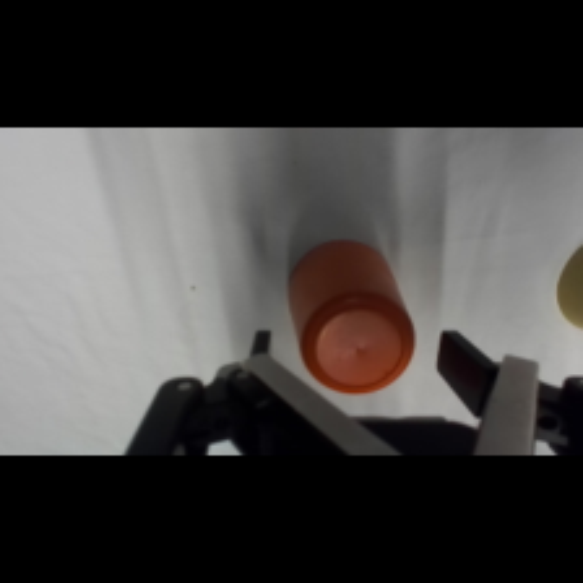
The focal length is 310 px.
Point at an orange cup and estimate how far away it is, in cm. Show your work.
Location: (355, 331)
Endpoints: (298, 334), (401, 300)
Apparent size = sqrt((401 - 298)**2 + (334 - 300)**2) = 108 px
Real size ~ 5.4 cm
Distance = focal length * real size / apparent size = 310 * 5.4 / 108 = 15.5 cm
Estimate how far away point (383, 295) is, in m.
0.15
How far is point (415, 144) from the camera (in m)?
0.20
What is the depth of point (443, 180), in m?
0.20
